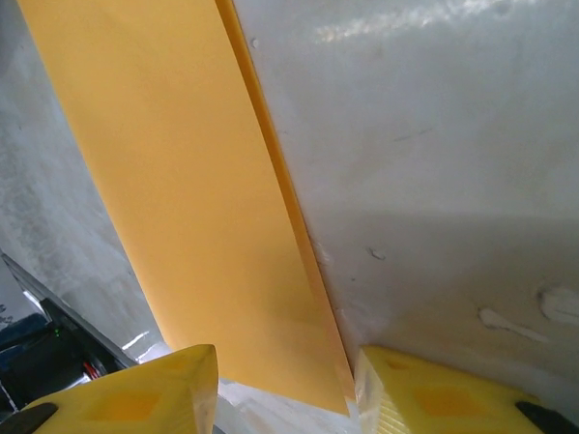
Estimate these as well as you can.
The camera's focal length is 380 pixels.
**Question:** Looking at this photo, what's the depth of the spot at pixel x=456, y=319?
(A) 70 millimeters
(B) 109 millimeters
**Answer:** A

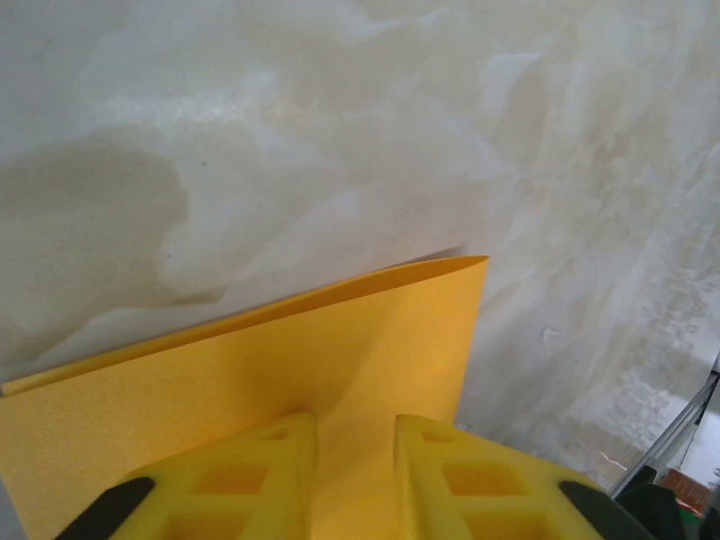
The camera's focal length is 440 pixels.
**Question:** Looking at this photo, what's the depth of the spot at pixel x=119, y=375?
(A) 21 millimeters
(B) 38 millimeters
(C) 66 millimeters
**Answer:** C

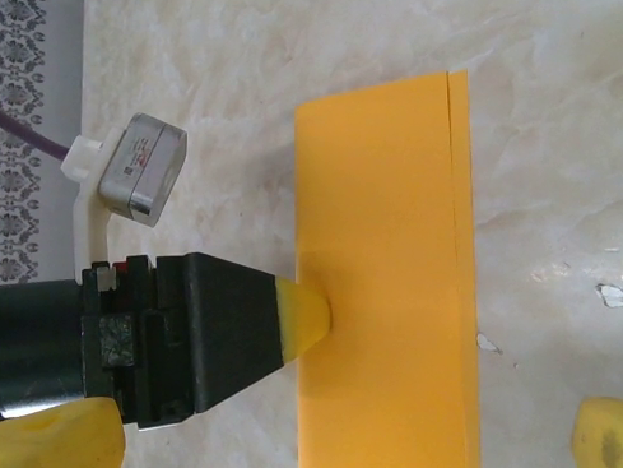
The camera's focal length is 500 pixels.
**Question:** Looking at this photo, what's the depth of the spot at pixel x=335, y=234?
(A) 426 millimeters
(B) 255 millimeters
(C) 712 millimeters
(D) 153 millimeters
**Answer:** B

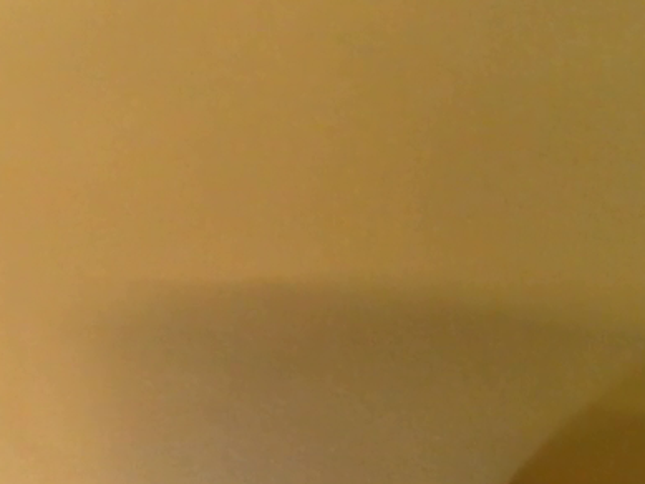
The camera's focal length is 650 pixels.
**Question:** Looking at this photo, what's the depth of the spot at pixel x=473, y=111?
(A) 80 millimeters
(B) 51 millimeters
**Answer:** A

